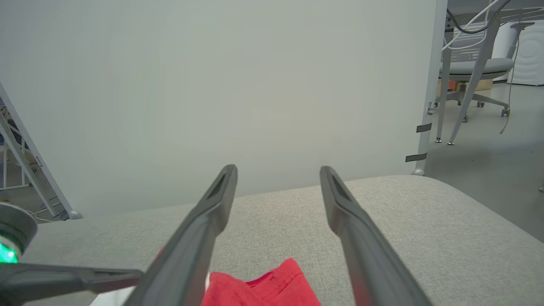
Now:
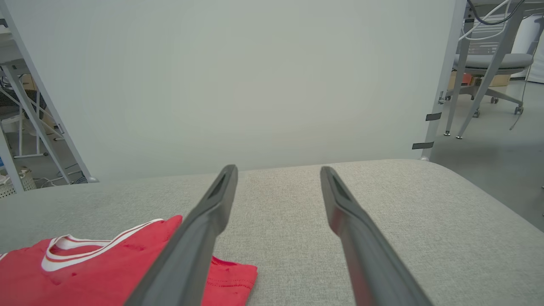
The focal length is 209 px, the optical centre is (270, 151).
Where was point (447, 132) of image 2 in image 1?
[438, 139]
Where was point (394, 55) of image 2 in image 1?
[378, 69]
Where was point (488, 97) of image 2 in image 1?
[475, 102]
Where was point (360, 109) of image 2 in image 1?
[349, 124]
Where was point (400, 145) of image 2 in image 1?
[394, 160]
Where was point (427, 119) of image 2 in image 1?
[418, 130]
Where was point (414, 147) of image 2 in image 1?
[407, 159]
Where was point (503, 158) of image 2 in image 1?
[497, 162]
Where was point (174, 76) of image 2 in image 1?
[155, 102]
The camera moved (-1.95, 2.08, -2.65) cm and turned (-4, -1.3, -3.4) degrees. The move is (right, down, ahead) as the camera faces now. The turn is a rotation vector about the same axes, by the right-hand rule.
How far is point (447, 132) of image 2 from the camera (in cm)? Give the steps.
Same point in image 1: (438, 139)
Lens distortion: small
With the camera's turn undone = (438, 139) rotated by (4, 1.3, 3.4) degrees = (448, 134)
Parallax in y = 134 - 132 = 2 px, too small to triangulate
Depth by eye ≈ 141.4 cm
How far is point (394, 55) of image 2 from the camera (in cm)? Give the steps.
Same point in image 1: (378, 69)
Lens distortion: small
With the camera's turn undone = (378, 69) rotated by (4, 1.3, 3.4) degrees = (393, 58)
Parallax in y = 58 - 55 = 3 px, too small to triangulate
Depth by eye ≈ 53.7 cm
